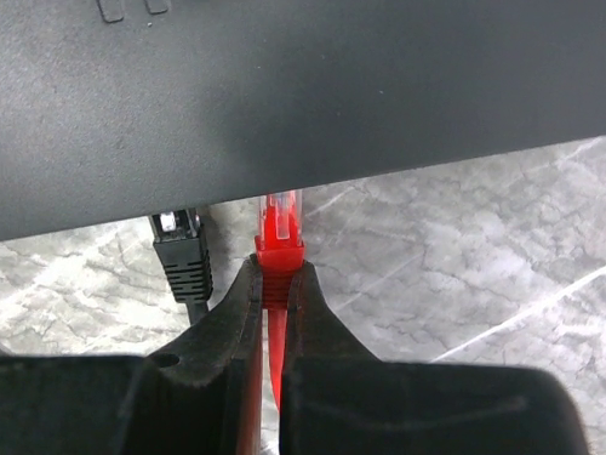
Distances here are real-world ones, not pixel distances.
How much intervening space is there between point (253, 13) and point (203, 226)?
0.216 feet

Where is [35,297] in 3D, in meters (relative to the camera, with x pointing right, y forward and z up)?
(-0.087, 0.154, -0.023)

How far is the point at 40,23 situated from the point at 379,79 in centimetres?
7.2

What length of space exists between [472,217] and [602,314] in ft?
0.218

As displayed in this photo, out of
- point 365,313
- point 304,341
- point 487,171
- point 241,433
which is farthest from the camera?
point 365,313

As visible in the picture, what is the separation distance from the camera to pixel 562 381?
183mm

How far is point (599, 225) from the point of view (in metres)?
0.154

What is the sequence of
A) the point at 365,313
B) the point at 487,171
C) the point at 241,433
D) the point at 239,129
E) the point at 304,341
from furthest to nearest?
the point at 365,313, the point at 487,171, the point at 239,129, the point at 304,341, the point at 241,433

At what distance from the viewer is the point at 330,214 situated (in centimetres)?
14.7

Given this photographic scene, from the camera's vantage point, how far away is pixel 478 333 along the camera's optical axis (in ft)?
0.560

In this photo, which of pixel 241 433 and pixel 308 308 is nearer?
pixel 241 433

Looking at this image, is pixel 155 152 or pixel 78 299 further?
pixel 78 299

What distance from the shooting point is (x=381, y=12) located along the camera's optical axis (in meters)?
0.098

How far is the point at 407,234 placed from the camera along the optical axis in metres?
0.152

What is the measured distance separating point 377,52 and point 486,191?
0.066 meters

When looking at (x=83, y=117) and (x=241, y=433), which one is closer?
(x=241, y=433)

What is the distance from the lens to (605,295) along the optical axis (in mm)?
167

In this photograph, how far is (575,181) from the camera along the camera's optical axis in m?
0.147

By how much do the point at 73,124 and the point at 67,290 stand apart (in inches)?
2.77

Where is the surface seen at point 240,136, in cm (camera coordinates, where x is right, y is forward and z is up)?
(-1.4, 10.8, 2.1)

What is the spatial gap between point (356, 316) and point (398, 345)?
0.066ft

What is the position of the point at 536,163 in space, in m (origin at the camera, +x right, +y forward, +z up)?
(0.070, 0.143, 0.019)

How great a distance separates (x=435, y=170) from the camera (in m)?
0.143
